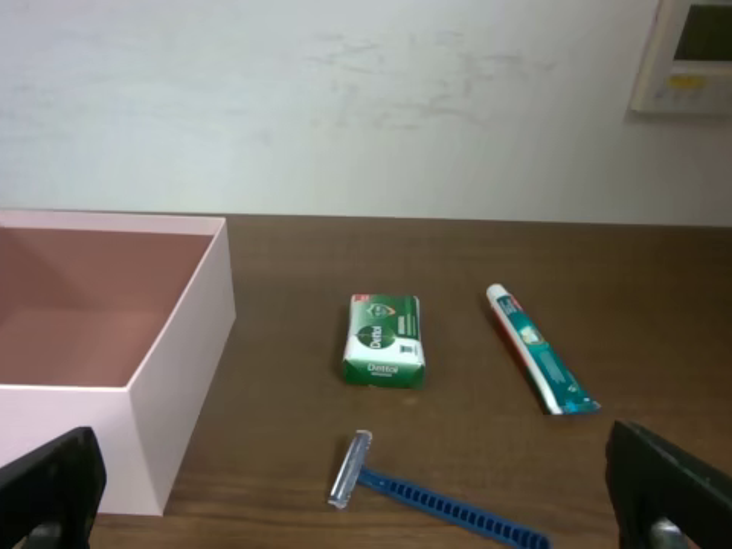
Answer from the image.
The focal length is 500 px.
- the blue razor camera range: 268 millimeters
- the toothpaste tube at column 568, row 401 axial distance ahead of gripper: 196 millimeters
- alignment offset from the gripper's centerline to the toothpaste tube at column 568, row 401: 152 millimeters to the right / 146 millimeters down
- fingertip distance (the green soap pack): 256 millimeters
